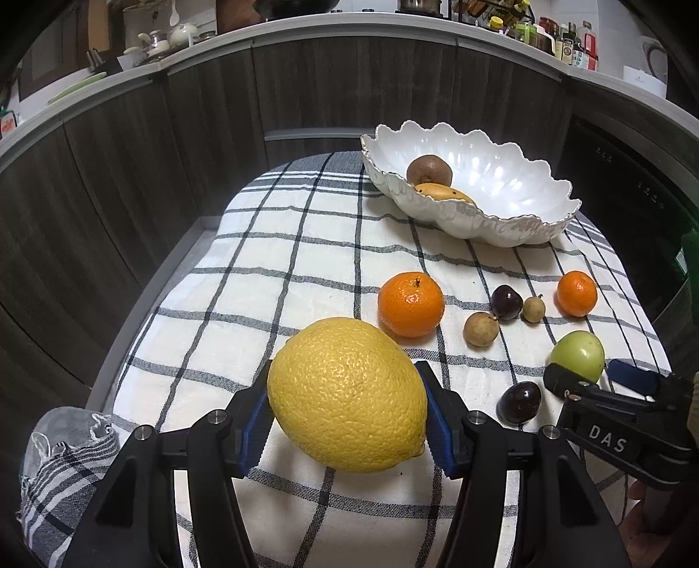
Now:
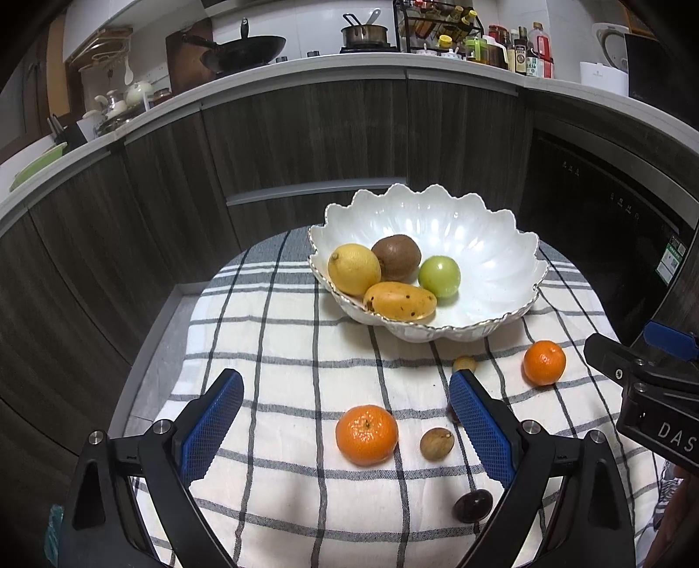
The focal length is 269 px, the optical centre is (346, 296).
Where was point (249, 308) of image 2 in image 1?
[290, 201]
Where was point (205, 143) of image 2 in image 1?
[251, 78]
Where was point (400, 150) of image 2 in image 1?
[443, 109]
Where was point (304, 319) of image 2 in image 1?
[347, 212]
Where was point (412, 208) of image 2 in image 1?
[455, 144]
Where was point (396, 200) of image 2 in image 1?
[440, 136]
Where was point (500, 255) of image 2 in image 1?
[536, 196]
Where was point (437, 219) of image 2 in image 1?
[477, 157]
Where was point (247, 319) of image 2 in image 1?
[288, 209]
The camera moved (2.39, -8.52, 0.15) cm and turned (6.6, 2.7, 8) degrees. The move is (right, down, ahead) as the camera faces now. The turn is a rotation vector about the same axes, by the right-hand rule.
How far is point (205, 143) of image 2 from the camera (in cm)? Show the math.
In image 1: (251, 78)
Lens distortion: too large to triangulate
Depth by eye ≈ 64.5 cm
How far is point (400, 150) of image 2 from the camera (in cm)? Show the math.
In image 1: (443, 109)
Lens distortion: too large to triangulate
Depth by eye ≈ 69.2 cm
